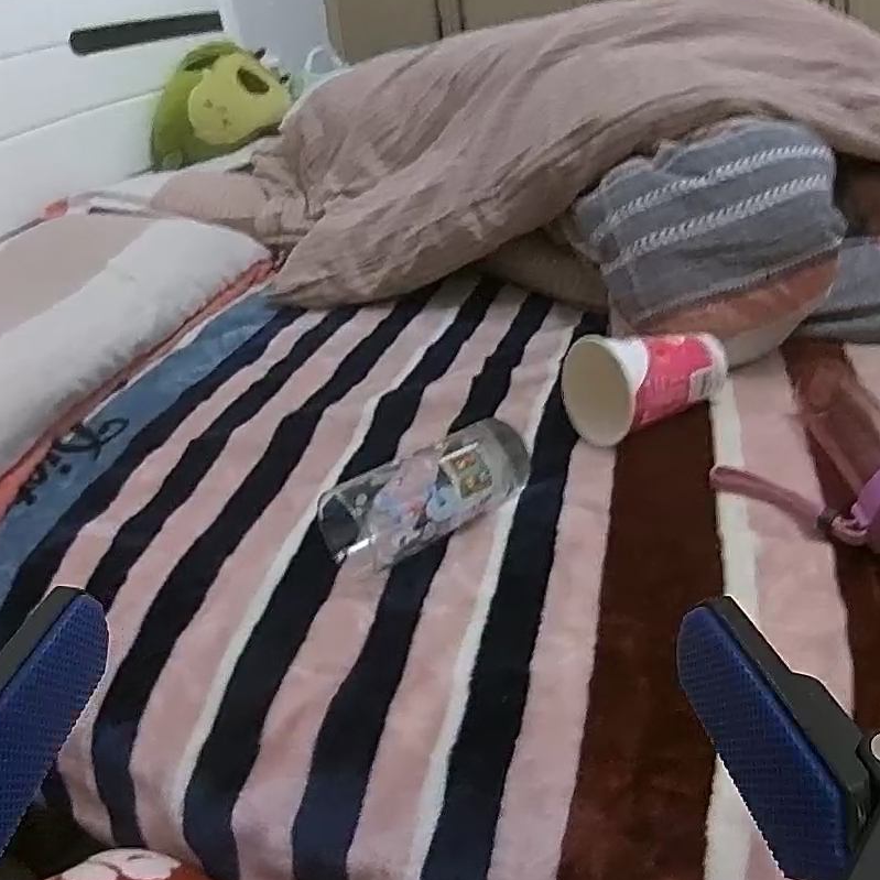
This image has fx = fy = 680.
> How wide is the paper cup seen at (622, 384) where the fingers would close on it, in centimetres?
6.6 centimetres.
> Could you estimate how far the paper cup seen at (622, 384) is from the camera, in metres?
0.463 metres.
